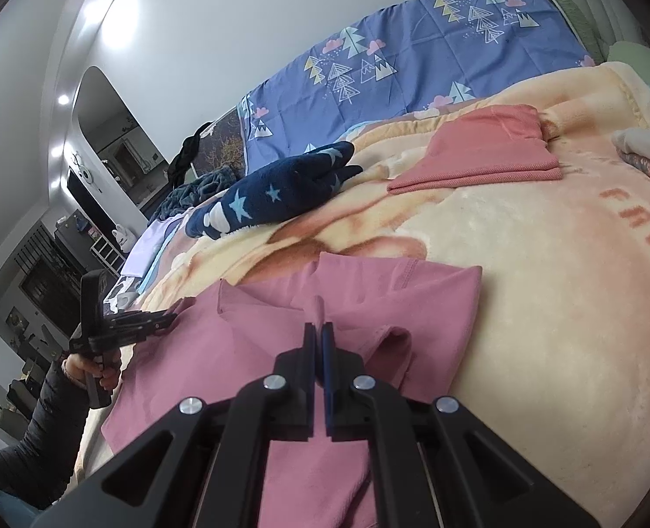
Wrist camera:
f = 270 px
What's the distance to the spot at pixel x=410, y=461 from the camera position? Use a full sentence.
The camera's distance to the spot at pixel x=410, y=461 comes out to 48 mm.

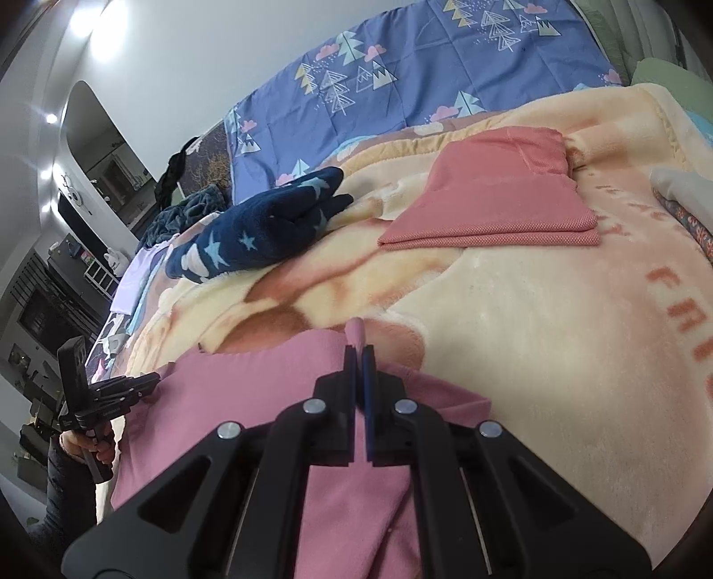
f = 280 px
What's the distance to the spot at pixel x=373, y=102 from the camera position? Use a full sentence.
The camera's distance to the spot at pixel x=373, y=102 comes out to 724 mm.

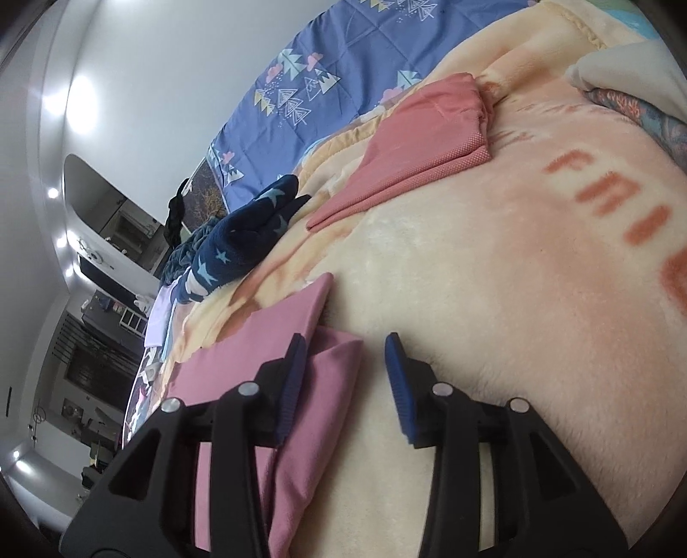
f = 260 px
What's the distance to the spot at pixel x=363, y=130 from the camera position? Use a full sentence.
The camera's distance to the spot at pixel x=363, y=130 comes out to 459 mm.

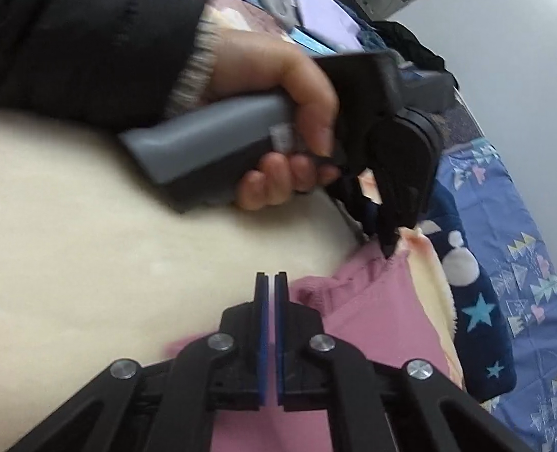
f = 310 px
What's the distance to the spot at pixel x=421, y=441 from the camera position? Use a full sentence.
The camera's distance to the spot at pixel x=421, y=441 comes out to 53 mm.

